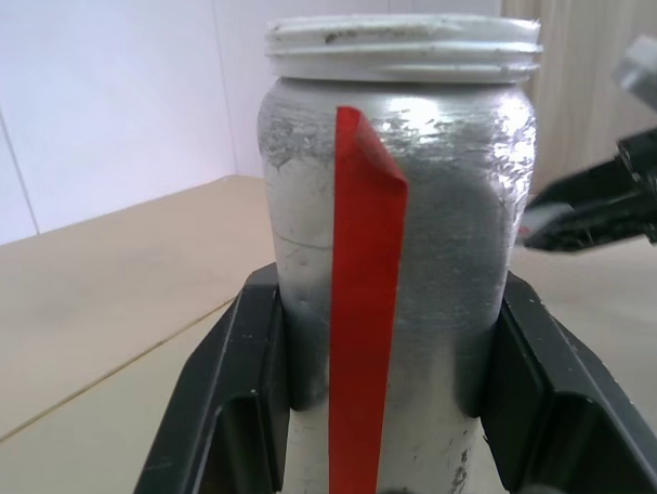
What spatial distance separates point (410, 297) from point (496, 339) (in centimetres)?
2.2

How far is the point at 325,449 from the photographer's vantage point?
7.8 cm

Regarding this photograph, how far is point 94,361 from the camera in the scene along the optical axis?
11.18 inches

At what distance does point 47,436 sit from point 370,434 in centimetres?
22.4

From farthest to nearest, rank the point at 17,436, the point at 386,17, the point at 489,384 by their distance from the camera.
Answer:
the point at 17,436
the point at 489,384
the point at 386,17

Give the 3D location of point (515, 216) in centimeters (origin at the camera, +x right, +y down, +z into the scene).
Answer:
(2.9, -0.5, 6.5)

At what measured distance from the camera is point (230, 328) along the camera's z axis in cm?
6.9

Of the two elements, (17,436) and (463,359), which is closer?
(463,359)

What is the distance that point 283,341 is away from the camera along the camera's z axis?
0.241 feet

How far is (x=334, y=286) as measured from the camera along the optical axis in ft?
0.200

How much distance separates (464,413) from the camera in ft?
0.249

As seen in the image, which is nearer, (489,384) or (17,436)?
(489,384)

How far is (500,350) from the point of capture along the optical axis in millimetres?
71

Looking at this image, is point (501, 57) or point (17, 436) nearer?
point (501, 57)

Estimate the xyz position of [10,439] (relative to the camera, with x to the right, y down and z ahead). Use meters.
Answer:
(-0.166, 0.100, 0.220)

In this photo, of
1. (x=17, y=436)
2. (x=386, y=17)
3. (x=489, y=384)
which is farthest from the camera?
(x=17, y=436)

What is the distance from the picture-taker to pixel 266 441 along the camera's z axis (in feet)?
0.203

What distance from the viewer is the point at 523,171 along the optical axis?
6.2 centimetres

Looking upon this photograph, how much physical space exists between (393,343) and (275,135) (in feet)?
0.119

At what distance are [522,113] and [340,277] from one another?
0.116 ft

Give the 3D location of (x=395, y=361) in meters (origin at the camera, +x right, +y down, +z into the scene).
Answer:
(0.011, 0.018, 0.066)

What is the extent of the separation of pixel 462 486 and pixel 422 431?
0.093 ft

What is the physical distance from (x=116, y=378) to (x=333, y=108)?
0.266 m
